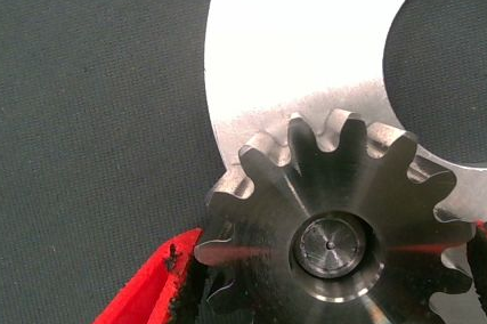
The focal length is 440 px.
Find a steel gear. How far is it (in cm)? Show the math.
Pixel: (326, 240)
Endpoints: (219, 182), (429, 301)
Apparent span = √((429 − 219)² + (301 − 182)²) = 241 px
Actual span ≈ 4.5 cm
Depth = focal length × actual span ÷ apparent span = 440 × 4.5 ÷ 241 = 8.2 cm
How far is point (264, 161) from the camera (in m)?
0.076
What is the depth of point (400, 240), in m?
0.079
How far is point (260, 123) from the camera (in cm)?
10.4
